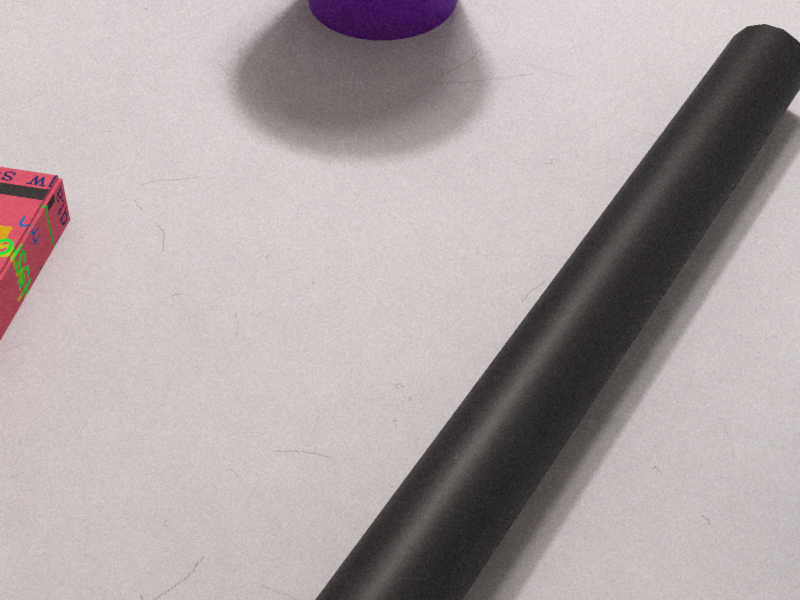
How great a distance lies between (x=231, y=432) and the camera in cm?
37.5

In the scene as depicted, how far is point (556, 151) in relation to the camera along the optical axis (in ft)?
1.482

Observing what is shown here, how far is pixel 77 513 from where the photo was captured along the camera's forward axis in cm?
35.8

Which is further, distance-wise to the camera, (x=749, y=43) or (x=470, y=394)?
(x=749, y=43)

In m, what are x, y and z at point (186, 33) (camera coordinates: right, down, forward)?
(-0.068, -0.084, 0.495)

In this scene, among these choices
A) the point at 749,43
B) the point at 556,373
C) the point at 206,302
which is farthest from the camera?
the point at 749,43

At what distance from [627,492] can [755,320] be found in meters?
0.068

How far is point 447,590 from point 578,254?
10.3cm

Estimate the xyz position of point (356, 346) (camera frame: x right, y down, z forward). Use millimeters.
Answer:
(-11, 12, 396)

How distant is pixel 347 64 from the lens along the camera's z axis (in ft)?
1.584

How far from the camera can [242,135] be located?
18.01 inches

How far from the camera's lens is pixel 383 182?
0.442 m

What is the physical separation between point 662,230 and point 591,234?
18 mm

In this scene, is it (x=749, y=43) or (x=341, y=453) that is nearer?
(x=341, y=453)

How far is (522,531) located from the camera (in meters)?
0.354

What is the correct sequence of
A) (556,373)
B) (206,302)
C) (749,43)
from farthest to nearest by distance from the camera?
(749,43), (206,302), (556,373)

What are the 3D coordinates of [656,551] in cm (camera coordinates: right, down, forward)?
(5.7, 5.6, 35.0)

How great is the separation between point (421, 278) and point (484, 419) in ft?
0.254

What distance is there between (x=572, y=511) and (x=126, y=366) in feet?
0.385

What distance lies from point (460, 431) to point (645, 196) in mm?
92

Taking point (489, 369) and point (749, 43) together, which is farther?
point (749, 43)

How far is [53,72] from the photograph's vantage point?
1.575ft

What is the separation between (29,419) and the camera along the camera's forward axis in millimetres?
378
